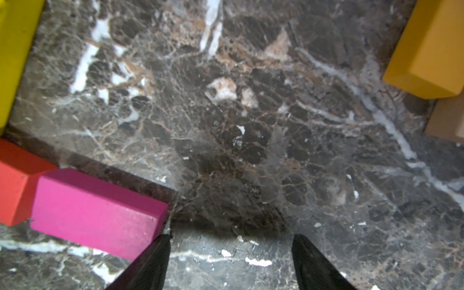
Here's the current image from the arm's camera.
Need to know: does aligning with the pink bar require a leftward move of the jaws?
(A) No
(B) Yes
Answer: B
Need to know: does aligning with the yellow block at (418,63) require a leftward move of the jaws?
(A) No
(B) Yes
Answer: A
How far must the jaws travel forward to reach the level of the yellow block at (418,63)?
(A) 2.2 cm
(B) 1.1 cm
(C) 0.5 cm
Answer: A
Depth reading at the pink bar?
(A) 8.1 cm
(B) 3.8 cm
Answer: A
